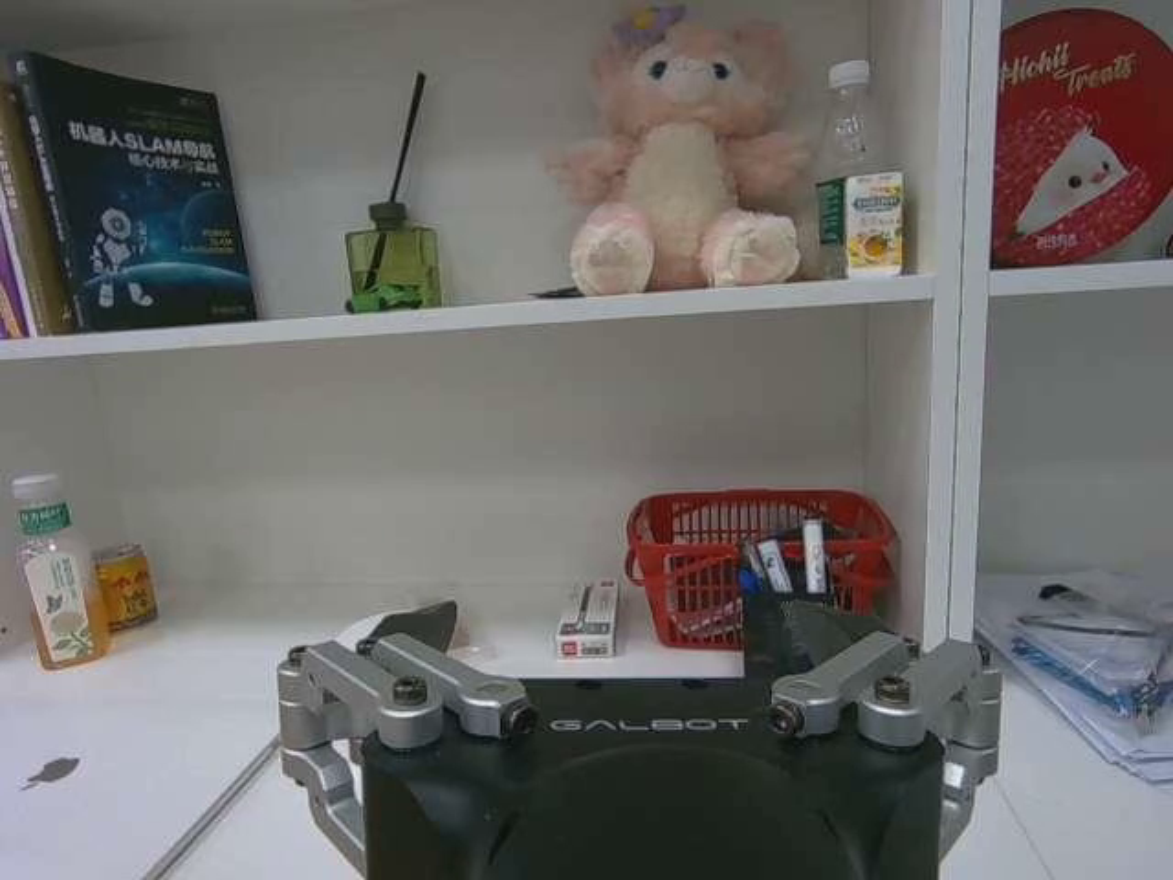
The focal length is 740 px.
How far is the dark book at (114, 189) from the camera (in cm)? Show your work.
Physical span ≈ 19.3 cm
Edges: (48, 204), (227, 166)
Span in pixels = √((227 - 48)² + (204 - 166)²) = 183 px
Distance = focal length · physical span / span in pixels = 740 · 19.3 / 183 = 78.0 cm
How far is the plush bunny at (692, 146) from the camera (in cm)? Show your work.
Physical span ≈ 21.0 cm
Edges: (560, 156), (794, 140)
Span in pixels = √((794 - 560)² + (156 - 140)²) = 235 px
Distance = focal length · physical span / span in pixels = 740 · 21.0 / 235 = 66.1 cm
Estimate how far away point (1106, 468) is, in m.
0.789
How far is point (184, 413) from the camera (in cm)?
95.2
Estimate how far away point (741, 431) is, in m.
0.849
